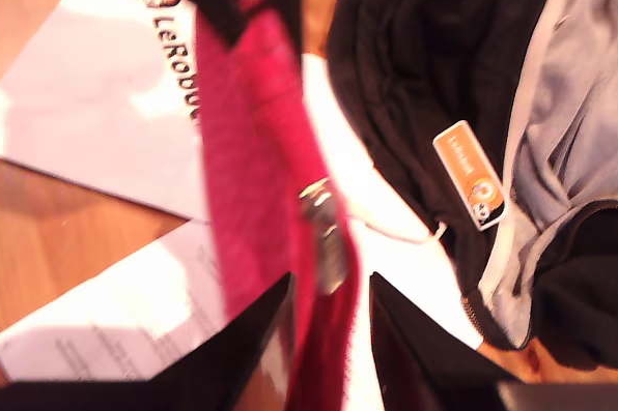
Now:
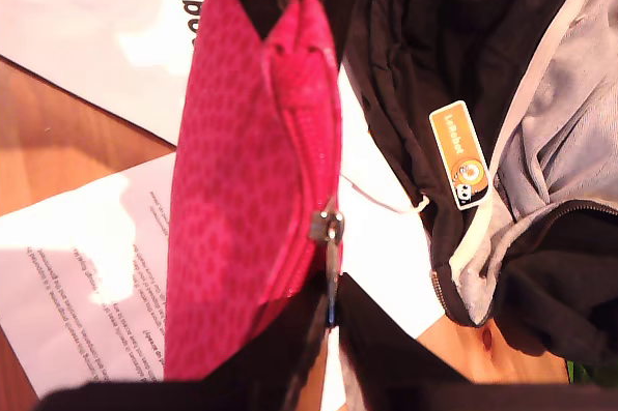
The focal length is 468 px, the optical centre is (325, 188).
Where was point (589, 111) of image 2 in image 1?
[591, 109]
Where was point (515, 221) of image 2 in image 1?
[540, 231]
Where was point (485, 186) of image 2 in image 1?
[502, 202]
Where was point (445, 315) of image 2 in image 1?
[483, 342]
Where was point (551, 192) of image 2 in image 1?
[570, 196]
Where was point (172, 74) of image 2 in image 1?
[174, 149]
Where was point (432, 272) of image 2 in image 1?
[463, 299]
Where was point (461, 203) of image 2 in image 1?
[481, 223]
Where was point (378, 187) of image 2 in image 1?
[393, 222]
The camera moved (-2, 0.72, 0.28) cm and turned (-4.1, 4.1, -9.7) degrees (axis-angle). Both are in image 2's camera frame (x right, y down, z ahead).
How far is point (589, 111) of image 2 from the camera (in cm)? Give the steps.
Match in image 1: (591, 109)
Lens distortion: small
With the camera's turn undone = (591, 109) rotated by (4.1, -4.1, 9.7) degrees = (563, 120)
Parallax in x = 563 - 589 = -26 px
Pixels from centre = 563 - 325 = 238 px
Depth = (focal length × move right - pixels from centre × move ahead) / parallax = (468 × (-2) - 238 × 0.28) / (-26) = (-936 - 66.64) / (-26) = -1002.64 / (-26) = 38.6 cm
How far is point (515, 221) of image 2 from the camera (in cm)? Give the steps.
Match in image 1: (540, 231)
Lens distortion: small
With the camera's turn undone = (540, 231) rotated by (4.1, -4.1, 9.7) degrees = (493, 228)
Parallax in x = 493 - 515 = -22 px
Pixels from centre = 493 - 325 = 168 px
Depth = (focal length × move right - pixels from centre × move ahead) / parallax = (468 × (-2) - 168 × 0.28) / (-22) = (-936 - 47.04) / (-22) = -983.04 / (-22) = 44.7 cm
